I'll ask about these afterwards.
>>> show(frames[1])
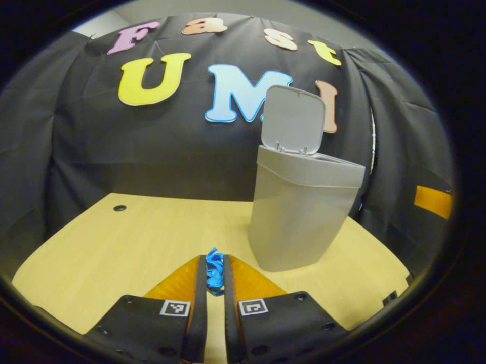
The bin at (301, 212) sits 11 inches from the camera.
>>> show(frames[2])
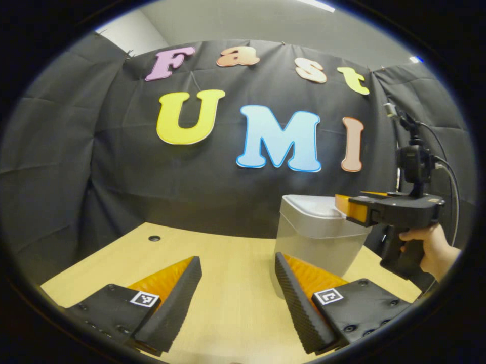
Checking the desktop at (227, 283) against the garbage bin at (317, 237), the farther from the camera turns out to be the desktop.
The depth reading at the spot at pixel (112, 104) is 27 inches.
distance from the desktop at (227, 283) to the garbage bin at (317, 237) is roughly 13 inches
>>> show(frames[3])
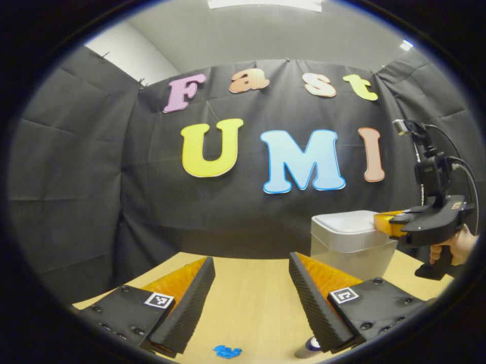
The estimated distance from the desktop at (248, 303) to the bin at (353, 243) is 16 inches.
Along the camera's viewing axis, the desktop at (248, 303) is 15 inches out.
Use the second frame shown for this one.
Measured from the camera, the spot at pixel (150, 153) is 29 inches away.
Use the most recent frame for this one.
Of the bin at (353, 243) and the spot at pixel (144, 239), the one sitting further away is the spot at pixel (144, 239).
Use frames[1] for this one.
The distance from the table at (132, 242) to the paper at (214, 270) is 16 inches.
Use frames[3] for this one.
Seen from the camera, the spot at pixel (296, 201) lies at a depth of 29 inches.
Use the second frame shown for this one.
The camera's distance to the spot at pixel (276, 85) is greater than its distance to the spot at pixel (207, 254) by 5 inches.
